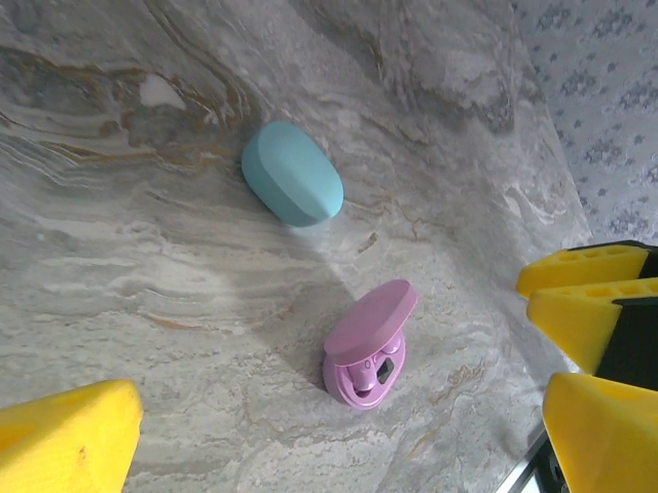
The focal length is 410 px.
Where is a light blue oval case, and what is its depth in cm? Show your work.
Pixel: (289, 172)
Edge pixels: (253, 137), (332, 216)
Apparent size = √((332 - 253)² + (216 - 137)²) = 112 px
True size ≈ 5.8 cm
Distance from the camera = focal length × true size / apparent size = 410 × 5.8 / 112 = 21.2 cm
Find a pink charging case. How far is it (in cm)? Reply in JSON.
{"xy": [364, 346], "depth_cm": 18.1}
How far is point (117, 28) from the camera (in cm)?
19.2
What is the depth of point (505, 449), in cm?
31.1
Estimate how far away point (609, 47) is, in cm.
58.5
